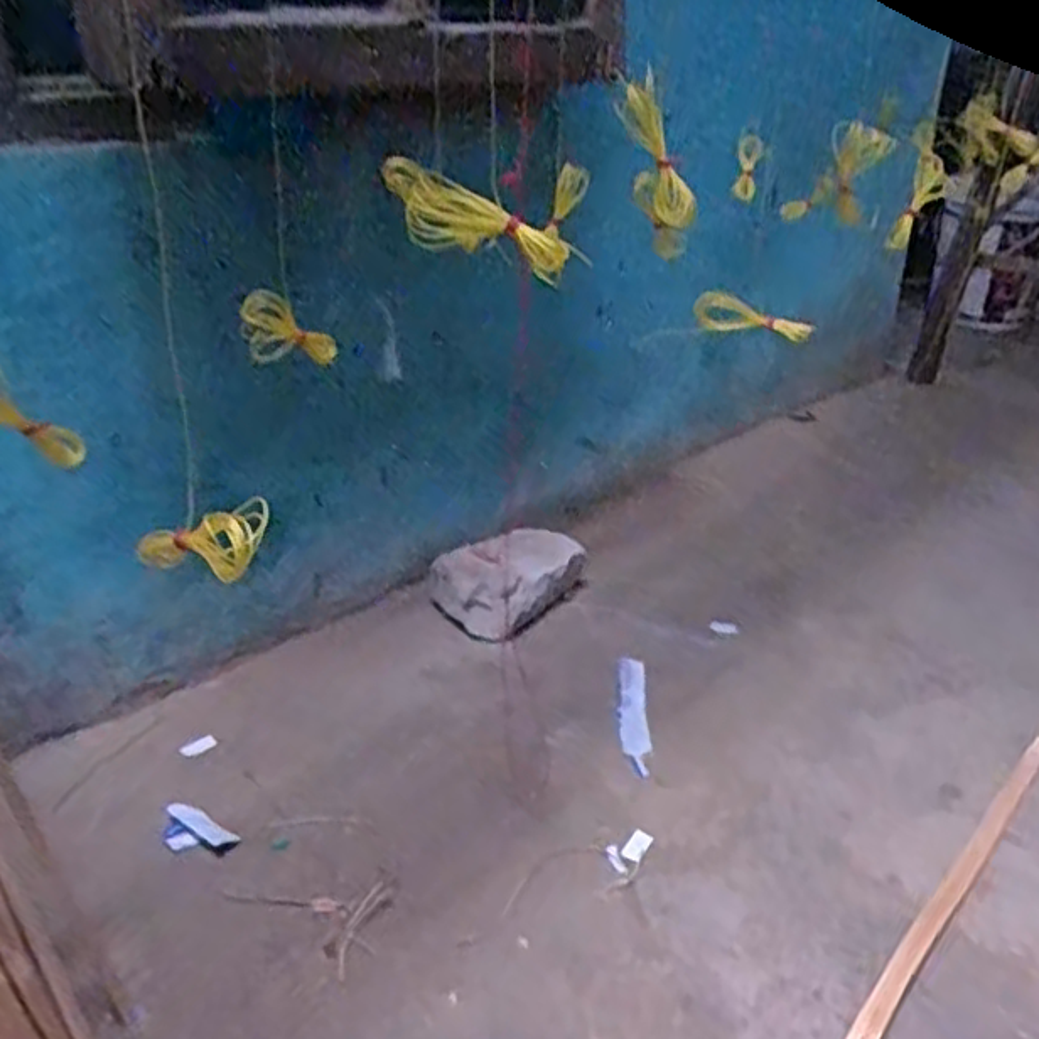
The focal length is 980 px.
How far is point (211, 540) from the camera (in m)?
0.453
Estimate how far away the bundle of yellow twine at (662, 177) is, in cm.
63.4
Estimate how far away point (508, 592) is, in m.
1.236
